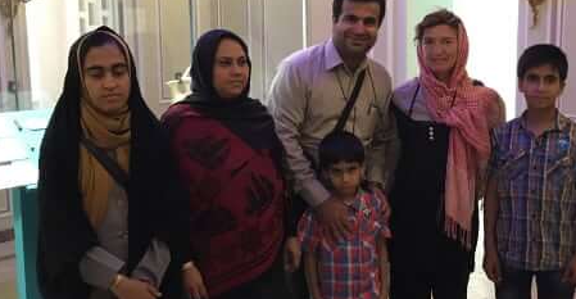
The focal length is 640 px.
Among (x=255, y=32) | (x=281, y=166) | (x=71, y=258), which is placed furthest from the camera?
(x=255, y=32)

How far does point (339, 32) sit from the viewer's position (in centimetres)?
199

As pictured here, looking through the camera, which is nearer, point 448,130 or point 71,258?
point 71,258

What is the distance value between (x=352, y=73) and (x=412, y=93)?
20 cm

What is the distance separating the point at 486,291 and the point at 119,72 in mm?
2511

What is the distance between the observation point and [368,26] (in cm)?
197

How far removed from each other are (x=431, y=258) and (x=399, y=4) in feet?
8.50

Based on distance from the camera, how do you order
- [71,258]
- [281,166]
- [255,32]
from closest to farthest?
[71,258] → [281,166] → [255,32]

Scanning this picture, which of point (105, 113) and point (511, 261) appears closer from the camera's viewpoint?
point (105, 113)

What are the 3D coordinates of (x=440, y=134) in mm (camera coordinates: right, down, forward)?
(465, -47, 1945)

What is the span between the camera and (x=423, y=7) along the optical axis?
4304 millimetres

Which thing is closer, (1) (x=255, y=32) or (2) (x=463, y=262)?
(2) (x=463, y=262)

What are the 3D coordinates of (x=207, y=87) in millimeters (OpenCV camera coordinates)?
(-217, -166, 1739)

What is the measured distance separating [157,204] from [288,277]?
2.08 ft

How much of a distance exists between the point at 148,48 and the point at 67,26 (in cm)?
51

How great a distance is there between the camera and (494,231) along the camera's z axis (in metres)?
2.05

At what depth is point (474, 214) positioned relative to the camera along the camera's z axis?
2.03 meters

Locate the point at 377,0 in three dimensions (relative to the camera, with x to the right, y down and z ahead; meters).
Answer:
(0.28, -0.46, 1.96)

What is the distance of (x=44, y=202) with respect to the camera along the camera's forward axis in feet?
4.98

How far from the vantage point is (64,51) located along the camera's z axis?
12.0ft

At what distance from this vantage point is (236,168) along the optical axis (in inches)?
68.1

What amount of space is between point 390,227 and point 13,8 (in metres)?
2.79

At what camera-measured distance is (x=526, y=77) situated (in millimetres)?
1942
